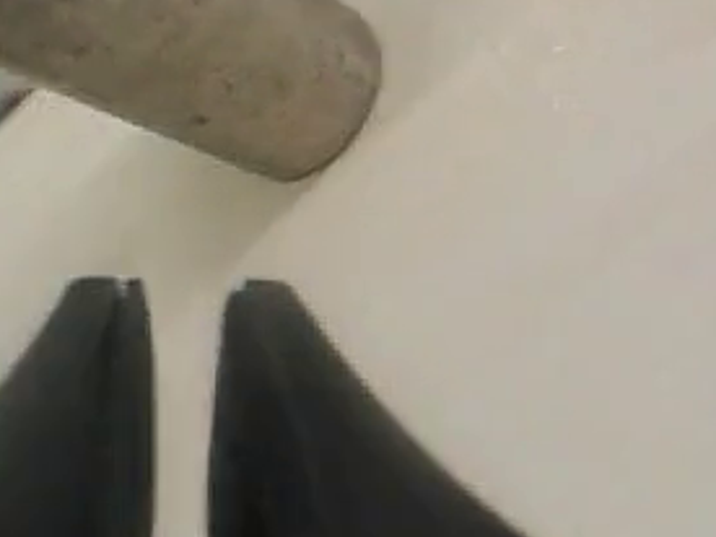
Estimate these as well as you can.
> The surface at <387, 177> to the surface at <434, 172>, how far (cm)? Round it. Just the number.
2
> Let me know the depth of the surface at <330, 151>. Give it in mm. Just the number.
422
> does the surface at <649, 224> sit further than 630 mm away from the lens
no
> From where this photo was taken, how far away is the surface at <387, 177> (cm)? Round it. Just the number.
41
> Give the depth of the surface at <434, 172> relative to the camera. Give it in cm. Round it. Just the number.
39
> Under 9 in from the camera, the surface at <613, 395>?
no
